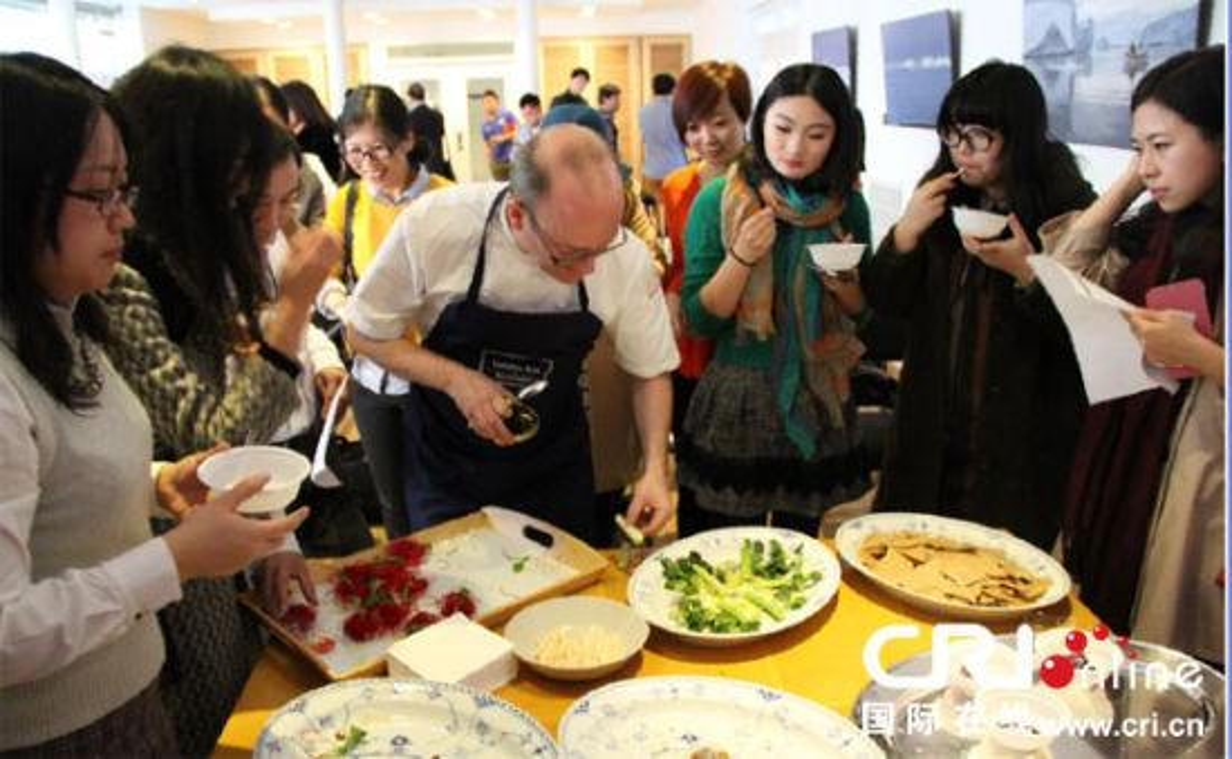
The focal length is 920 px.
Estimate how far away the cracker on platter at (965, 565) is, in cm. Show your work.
Endpoints: (858, 549), (1048, 590)
Physical span ≈ 30.7 cm
Span in the image = √((1048 − 858)² + (590 − 549)²) = 194 px
Depth = focal length × physical span ÷ span in the image = 920 × 30.7 ÷ 194 = 145.6 cm
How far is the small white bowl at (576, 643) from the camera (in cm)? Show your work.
Endpoints: (512, 649), (649, 626)
Physical span ≈ 19.6 cm
Span in the image = √((649 − 512)² + (649 − 626)²) = 139 px
Depth = focal length × physical span ÷ span in the image = 920 × 19.6 ÷ 139 = 129.7 cm
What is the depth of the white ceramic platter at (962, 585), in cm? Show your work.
Endpoints: (833, 545), (1071, 593)
Physical span ≈ 40.1 cm
Span in the image = √((1071 − 833)² + (593 − 545)²) = 243 px
Depth = focal length × physical span ÷ span in the image = 920 × 40.1 ÷ 243 = 151.8 cm
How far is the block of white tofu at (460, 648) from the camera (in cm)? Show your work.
Endpoints: (386, 650), (518, 669)
Physical span ≈ 17.5 cm
Span in the image = √((518 − 386)² + (669 − 650)²) = 133 px
Depth = focal length × physical span ÷ span in the image = 920 × 17.5 ÷ 133 = 121.1 cm
